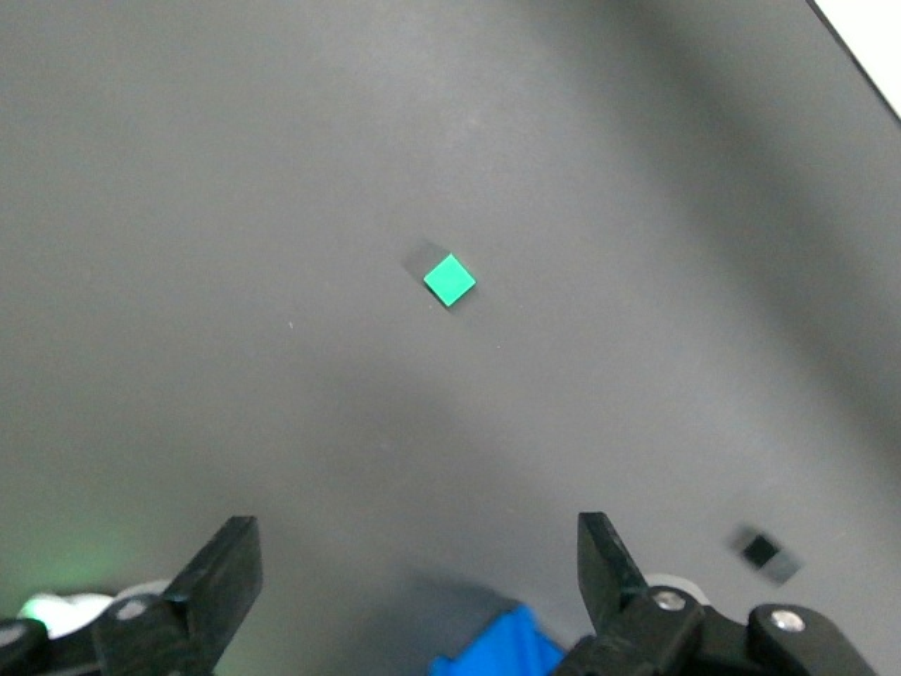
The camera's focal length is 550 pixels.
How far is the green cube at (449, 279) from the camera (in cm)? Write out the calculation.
True size ≈ 3.7 cm
Edge pixels: (435, 293), (464, 267)
Size in pixels = √((464 − 435)² + (293 − 267)²) = 39 px
Distance from the camera = focal length × true size / size in pixels = 550 × 3.7 / 39 = 52.2 cm
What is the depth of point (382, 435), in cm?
58.2
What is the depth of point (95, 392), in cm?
57.0
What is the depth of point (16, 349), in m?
0.56
